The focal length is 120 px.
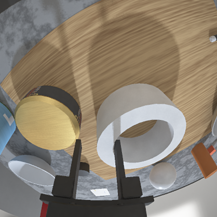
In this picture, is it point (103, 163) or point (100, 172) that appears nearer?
point (103, 163)

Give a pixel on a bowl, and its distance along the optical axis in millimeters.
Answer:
(31, 171), 227 millimeters

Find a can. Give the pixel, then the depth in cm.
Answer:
(49,117), 11.5 cm

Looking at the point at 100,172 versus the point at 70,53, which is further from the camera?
the point at 100,172

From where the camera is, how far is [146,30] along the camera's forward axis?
10.7cm

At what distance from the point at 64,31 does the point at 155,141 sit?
0.183 meters

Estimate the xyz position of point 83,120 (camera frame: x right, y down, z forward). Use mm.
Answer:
(-35, 16, 164)

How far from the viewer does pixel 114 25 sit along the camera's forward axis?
0.103 metres

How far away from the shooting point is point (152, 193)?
1.433 feet

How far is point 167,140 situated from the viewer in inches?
5.74

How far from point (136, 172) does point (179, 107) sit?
0.197 m

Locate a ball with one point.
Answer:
(162,175)

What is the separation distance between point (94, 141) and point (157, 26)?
0.183 metres

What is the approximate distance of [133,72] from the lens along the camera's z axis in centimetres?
13.3

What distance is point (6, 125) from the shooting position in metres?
0.125

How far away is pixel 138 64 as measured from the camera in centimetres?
12.8

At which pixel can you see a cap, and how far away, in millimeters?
(83, 169), 209 millimeters

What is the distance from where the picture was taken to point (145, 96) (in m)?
0.114

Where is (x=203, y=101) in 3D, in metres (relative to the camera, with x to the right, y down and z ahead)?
(0.168, -0.012, 0.168)

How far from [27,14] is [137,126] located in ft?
0.691

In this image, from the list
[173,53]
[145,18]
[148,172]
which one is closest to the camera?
[145,18]
